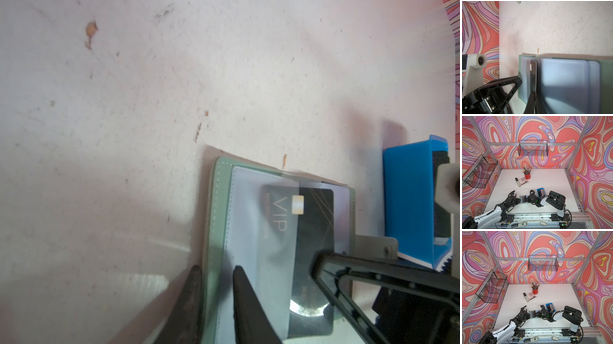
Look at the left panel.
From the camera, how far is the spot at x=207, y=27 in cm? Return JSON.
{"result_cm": 10.2}

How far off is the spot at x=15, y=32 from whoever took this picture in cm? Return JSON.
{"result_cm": 5.9}

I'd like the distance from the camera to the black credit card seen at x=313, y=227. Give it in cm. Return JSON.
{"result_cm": 13.2}

